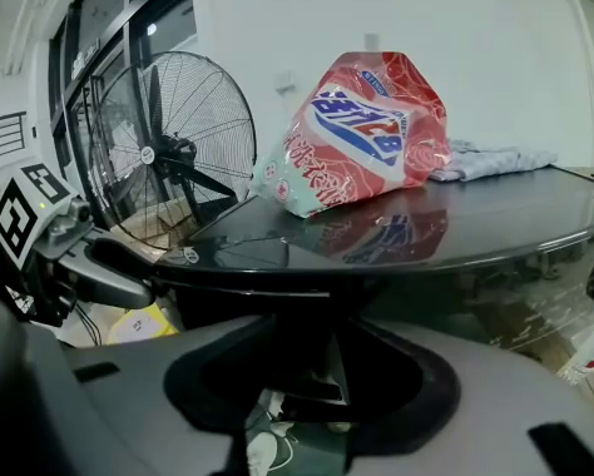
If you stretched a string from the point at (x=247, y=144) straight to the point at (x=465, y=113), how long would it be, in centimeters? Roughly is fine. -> I get 93 cm.
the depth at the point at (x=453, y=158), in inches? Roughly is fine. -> The camera is 8 in from the point at (x=453, y=158).
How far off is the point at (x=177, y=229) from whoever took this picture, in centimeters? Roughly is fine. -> That's 105 cm.
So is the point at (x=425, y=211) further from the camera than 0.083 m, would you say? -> Yes.
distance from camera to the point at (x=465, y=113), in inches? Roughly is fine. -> That's 21 in.
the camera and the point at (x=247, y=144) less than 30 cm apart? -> No.
